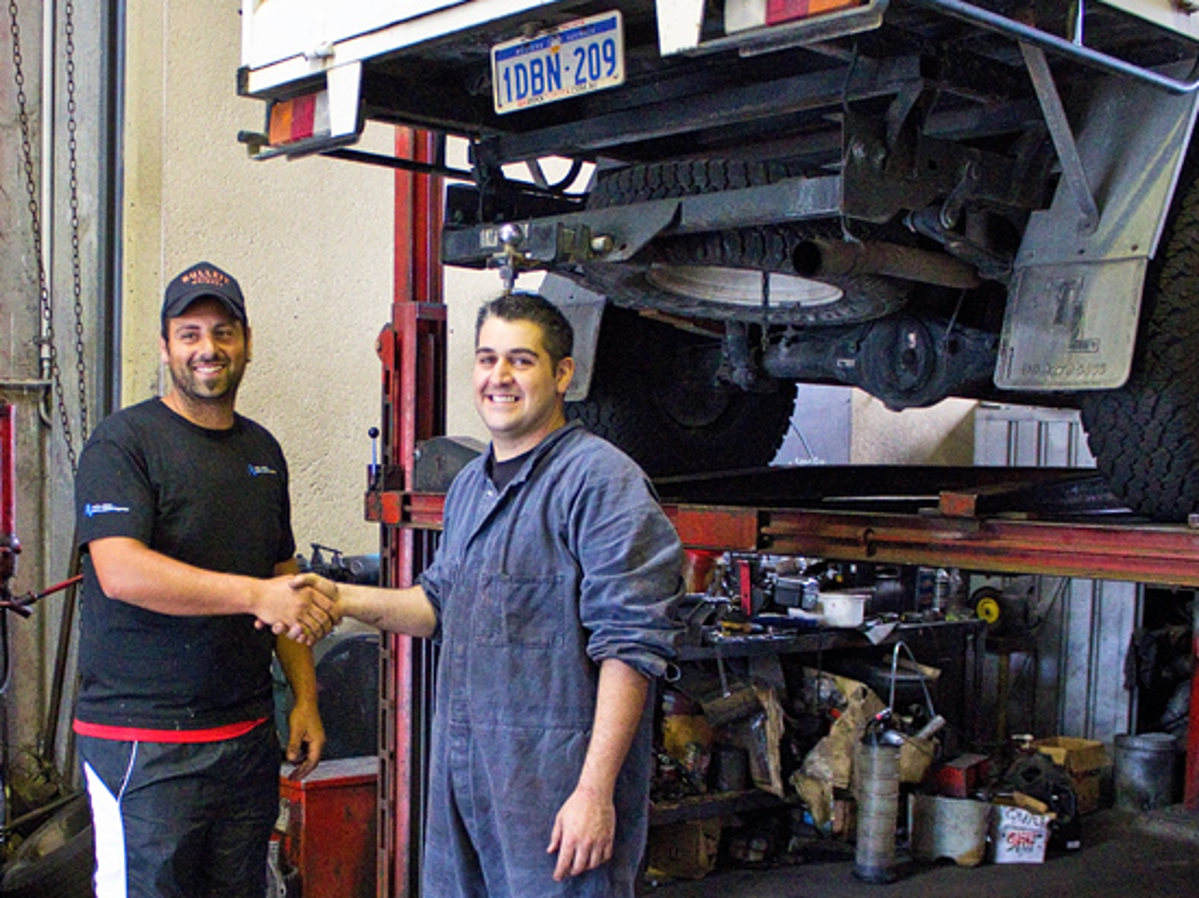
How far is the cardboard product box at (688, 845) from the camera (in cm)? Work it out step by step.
Edges: (646, 849), (718, 849)
Actual size ≈ 29.4 cm
Size in the image = 718 - 646 = 72 px
Focal length ≈ 1550 px
Depth = focal length × actual size / size in the image = 1550 × 29.4 / 72 = 632.9 cm
